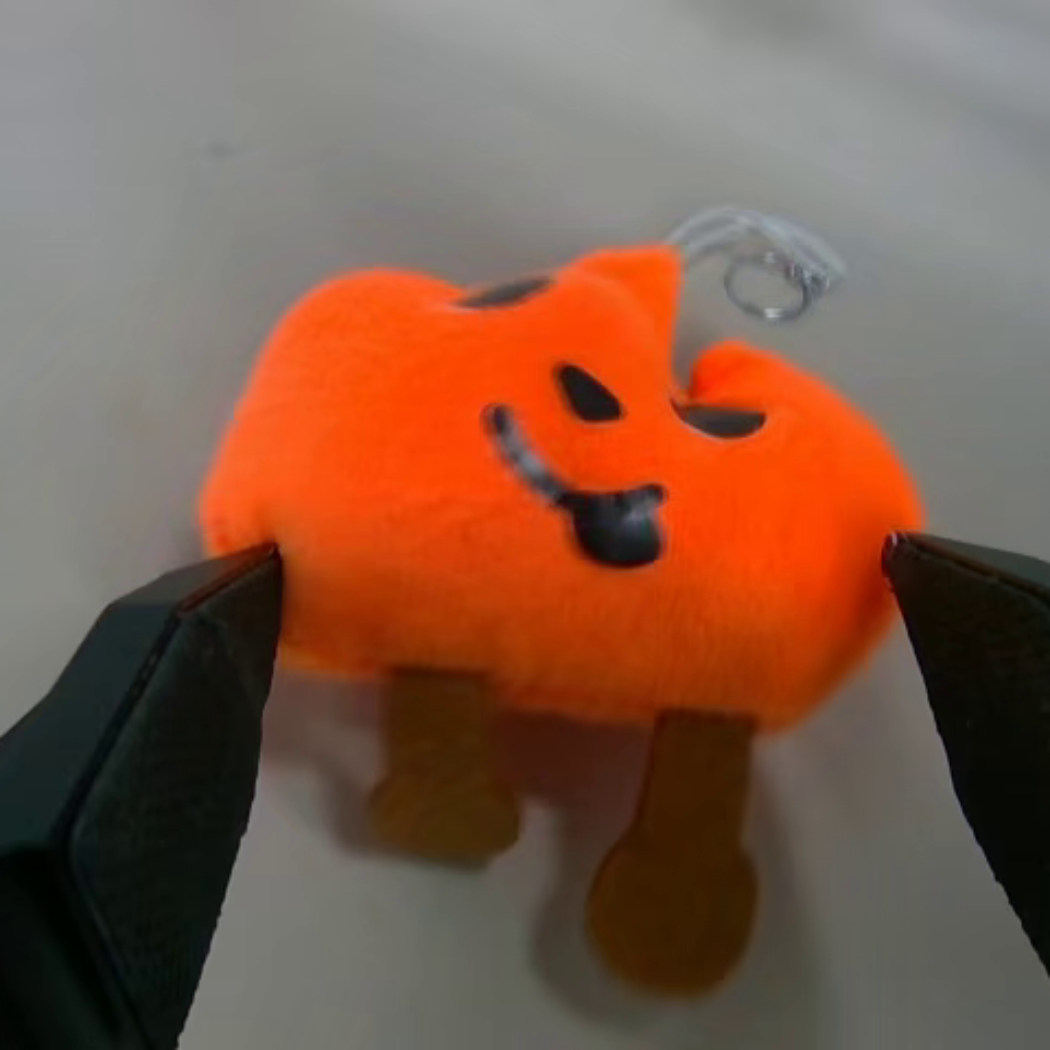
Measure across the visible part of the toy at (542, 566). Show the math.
Real size ≈ 7.9 cm
Endpoints: (230, 427), (828, 693)
Apparent size = √((828 − 230)² + (693 − 427)²) = 654 px
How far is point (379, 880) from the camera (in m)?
0.107
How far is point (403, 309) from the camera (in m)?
0.107
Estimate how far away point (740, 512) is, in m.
0.100
